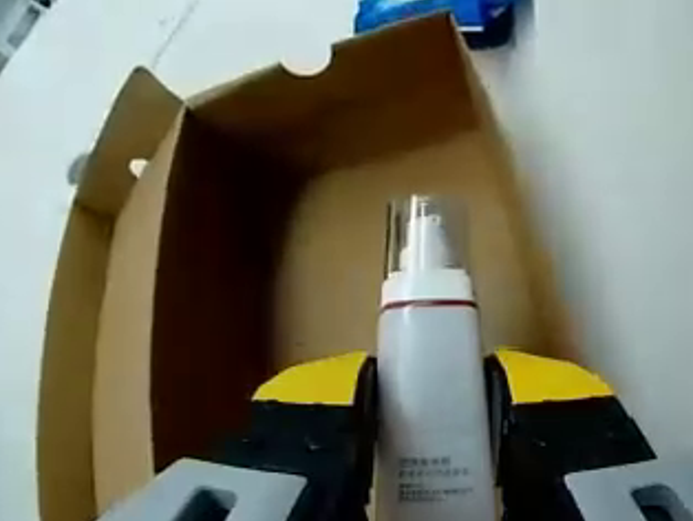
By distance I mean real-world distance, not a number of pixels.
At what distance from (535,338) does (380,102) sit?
0.484ft

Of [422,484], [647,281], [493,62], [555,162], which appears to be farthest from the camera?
[493,62]

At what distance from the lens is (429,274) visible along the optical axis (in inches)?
5.14

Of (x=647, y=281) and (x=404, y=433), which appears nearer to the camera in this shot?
(x=404, y=433)

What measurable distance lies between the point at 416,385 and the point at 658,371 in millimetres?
145

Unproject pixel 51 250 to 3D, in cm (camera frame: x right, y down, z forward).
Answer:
(-28.4, 0.9, 38.5)

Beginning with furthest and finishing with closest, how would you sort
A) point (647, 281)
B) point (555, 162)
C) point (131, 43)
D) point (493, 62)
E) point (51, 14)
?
point (51, 14), point (131, 43), point (493, 62), point (555, 162), point (647, 281)

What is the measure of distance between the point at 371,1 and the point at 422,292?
0.875ft

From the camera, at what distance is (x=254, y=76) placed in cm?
22.2

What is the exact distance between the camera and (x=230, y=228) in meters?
0.26

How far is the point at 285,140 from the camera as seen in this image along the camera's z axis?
264 mm

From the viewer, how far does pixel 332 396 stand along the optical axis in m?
0.10

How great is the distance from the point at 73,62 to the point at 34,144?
5.92 inches

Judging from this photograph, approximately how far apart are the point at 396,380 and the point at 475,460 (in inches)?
1.11

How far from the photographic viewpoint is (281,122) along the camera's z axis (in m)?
0.25

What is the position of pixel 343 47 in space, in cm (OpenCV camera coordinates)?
(-0.4, -10.1, 20.8)

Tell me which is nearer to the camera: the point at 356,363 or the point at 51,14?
the point at 356,363

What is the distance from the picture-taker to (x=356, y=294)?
0.836 ft

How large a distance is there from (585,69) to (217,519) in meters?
0.31

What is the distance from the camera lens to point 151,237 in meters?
0.21

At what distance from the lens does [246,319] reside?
0.848 feet

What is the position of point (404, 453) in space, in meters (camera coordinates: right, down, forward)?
(0.011, 0.045, 0.102)

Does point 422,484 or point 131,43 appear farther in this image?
point 131,43
